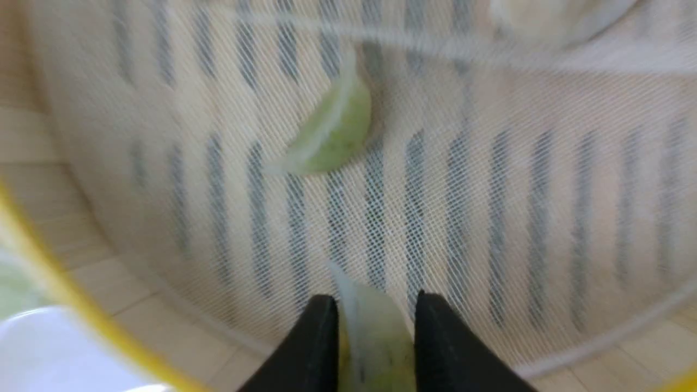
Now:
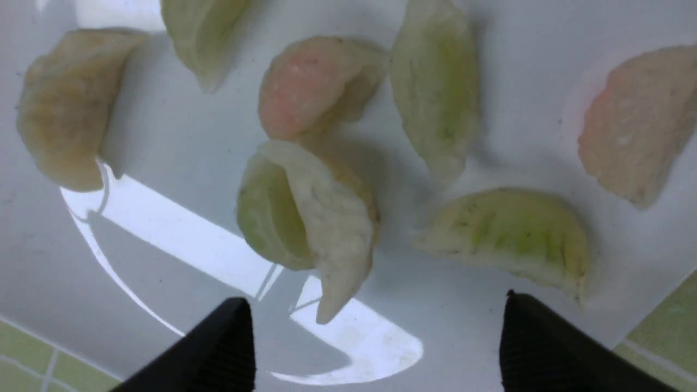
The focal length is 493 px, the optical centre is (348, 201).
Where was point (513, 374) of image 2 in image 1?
on the gripper
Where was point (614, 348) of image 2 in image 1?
on the gripper
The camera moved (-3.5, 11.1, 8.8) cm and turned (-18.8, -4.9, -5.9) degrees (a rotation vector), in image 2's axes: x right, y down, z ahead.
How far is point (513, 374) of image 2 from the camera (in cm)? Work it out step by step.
Same point in image 1: it moves with the camera, so can't triangulate
Estimated depth ≈ 10.9 cm
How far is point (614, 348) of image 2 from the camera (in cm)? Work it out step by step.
Same point in image 1: it moves with the camera, so can't triangulate
Estimated depth ≈ 9.4 cm
